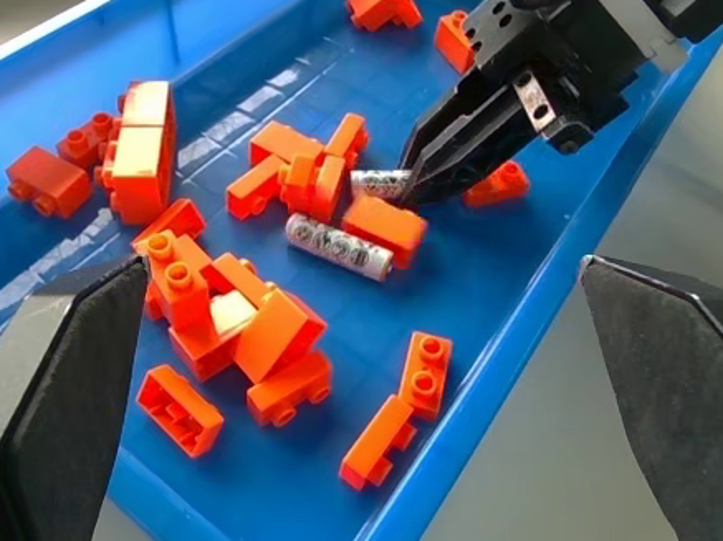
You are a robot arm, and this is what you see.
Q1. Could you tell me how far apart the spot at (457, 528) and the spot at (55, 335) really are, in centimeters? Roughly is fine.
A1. 17 centimeters

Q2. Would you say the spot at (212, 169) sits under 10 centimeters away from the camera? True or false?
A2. false

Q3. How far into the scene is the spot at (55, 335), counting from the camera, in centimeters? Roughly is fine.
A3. 7 centimeters

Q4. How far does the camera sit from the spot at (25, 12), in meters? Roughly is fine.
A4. 0.34 meters

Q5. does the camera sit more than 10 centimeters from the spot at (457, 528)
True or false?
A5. true

